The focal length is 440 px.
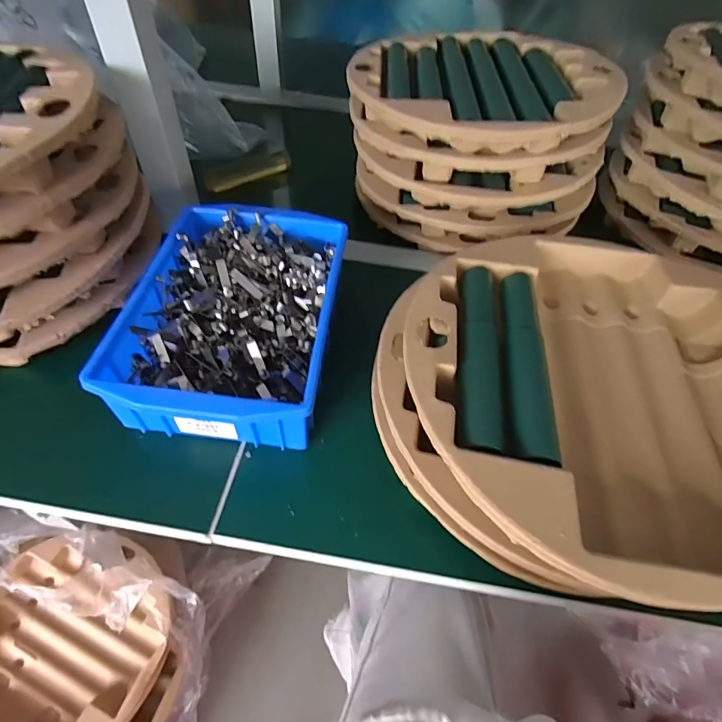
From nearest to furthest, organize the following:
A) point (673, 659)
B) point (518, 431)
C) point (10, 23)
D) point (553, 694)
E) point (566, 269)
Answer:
point (518, 431) < point (566, 269) < point (10, 23) < point (673, 659) < point (553, 694)

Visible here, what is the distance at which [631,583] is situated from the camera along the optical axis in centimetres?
23.2

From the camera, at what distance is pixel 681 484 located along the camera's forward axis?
0.295m

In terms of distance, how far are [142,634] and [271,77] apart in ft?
3.201

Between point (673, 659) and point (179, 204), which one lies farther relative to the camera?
point (673, 659)

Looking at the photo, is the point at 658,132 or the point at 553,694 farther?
the point at 553,694

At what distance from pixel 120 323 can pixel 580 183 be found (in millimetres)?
510

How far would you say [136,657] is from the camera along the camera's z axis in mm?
718

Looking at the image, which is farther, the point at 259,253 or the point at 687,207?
the point at 687,207

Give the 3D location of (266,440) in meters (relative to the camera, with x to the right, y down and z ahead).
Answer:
(-0.081, 0.068, 0.380)

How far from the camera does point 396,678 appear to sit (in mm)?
383

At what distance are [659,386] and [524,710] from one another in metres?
0.916

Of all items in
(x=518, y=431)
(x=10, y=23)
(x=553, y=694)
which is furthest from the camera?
(x=553, y=694)

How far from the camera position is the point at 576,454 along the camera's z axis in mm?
305

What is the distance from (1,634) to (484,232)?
3.098ft

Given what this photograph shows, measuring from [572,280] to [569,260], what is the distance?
0.069 ft

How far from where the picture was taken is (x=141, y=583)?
677 mm

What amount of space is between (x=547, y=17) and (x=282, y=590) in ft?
8.018

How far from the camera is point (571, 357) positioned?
359 mm

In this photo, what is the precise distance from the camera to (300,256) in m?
0.450

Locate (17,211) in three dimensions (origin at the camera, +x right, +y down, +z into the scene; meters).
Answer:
(-0.262, -0.114, 0.337)

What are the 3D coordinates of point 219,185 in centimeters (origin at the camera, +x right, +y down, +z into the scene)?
(-20.6, -25.5, 64.1)

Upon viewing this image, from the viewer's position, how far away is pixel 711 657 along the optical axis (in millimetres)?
884
